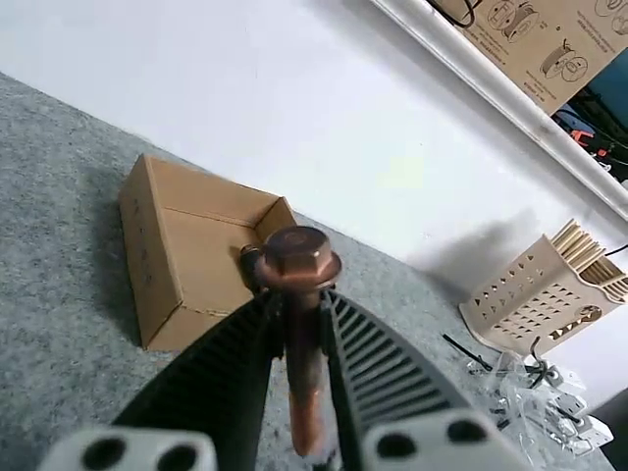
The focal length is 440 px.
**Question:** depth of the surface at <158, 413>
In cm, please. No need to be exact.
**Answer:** 9 centimetres

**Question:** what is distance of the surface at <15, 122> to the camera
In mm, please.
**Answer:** 361 millimetres

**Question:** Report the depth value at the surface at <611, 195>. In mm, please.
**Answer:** 613 millimetres

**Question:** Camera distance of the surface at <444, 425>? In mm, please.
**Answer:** 76 millimetres

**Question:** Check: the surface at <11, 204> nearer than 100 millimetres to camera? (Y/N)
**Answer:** N

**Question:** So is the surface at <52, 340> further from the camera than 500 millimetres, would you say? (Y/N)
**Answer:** N

